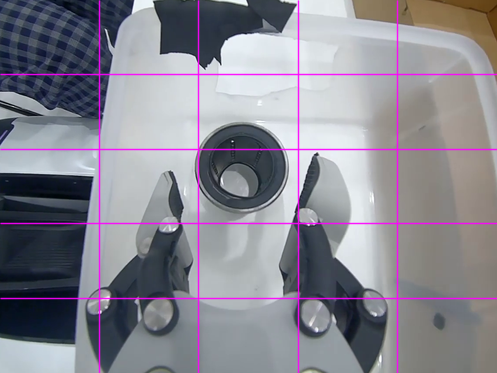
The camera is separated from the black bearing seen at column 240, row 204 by 11 centimetres.
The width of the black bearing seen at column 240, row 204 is 5 centimetres.
